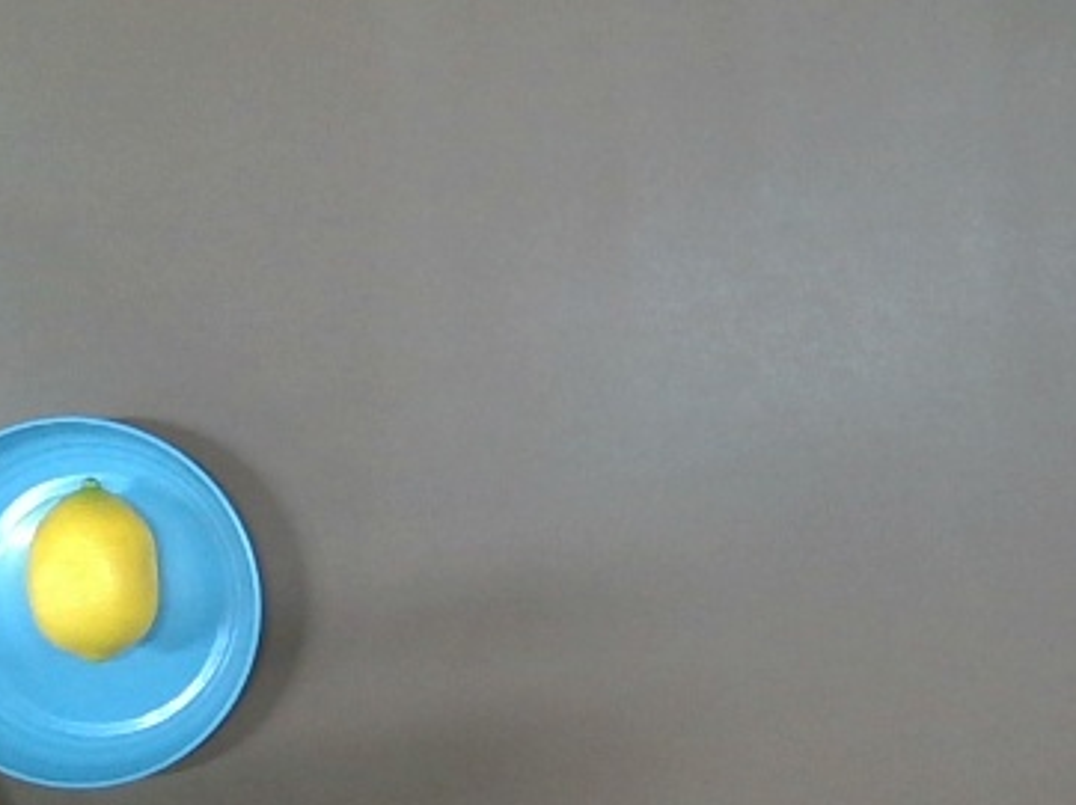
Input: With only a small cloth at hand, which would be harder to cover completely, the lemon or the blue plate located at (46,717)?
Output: the blue plate
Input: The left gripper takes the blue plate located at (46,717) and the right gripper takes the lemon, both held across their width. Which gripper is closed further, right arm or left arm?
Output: right arm
